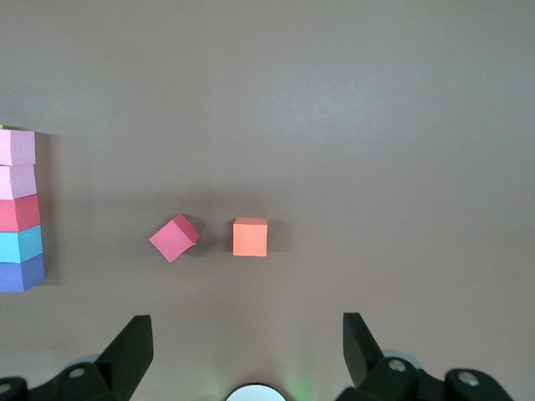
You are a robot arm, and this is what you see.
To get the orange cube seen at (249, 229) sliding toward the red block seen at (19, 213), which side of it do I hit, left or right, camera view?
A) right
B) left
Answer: A) right
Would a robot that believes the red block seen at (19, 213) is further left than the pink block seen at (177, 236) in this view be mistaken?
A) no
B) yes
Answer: A) no
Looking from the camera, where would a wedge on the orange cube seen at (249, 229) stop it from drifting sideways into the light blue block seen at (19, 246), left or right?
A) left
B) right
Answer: A) left
